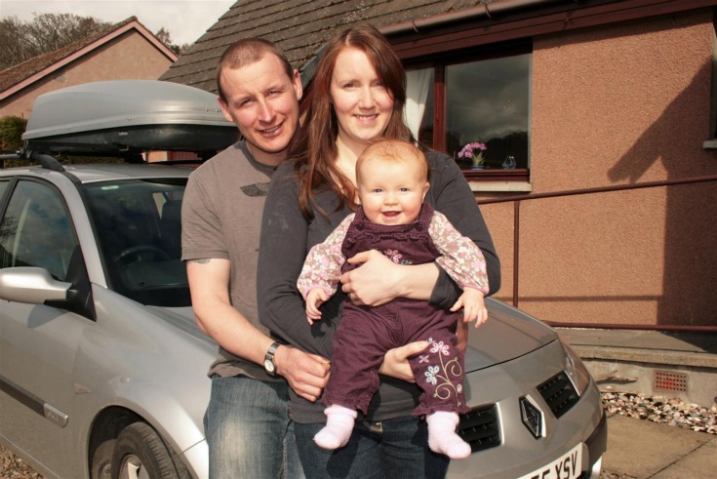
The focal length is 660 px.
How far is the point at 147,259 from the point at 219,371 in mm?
1177

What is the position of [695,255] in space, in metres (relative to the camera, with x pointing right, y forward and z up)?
(2.83, 5.60, -0.13)

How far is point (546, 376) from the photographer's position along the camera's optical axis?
268 cm

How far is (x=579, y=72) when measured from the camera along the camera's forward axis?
245 inches

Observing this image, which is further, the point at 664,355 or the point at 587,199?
the point at 587,199

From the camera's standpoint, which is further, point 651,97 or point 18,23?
point 18,23

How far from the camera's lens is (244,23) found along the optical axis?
10.3 meters

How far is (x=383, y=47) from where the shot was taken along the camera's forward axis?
1.90 metres

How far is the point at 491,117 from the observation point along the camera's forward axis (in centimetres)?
709

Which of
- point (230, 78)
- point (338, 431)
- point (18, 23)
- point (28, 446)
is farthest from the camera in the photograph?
point (18, 23)

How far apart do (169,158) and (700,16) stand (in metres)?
8.70

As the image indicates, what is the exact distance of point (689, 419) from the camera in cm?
444

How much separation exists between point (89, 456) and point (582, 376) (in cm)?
211

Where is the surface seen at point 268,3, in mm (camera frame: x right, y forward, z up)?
(-1375, 10188, 3618)

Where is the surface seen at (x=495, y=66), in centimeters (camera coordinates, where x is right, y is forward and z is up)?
(144, 700, 182)

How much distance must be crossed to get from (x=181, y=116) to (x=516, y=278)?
3.40m

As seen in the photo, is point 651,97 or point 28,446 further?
point 651,97

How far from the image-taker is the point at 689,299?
5.67m

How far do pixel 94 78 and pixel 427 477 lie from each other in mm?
29720

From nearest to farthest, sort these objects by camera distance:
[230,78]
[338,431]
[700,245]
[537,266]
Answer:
[338,431]
[230,78]
[700,245]
[537,266]

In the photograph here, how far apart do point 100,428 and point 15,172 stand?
1771 mm

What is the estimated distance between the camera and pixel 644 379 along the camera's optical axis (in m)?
4.80

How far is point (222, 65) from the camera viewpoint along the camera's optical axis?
211 centimetres
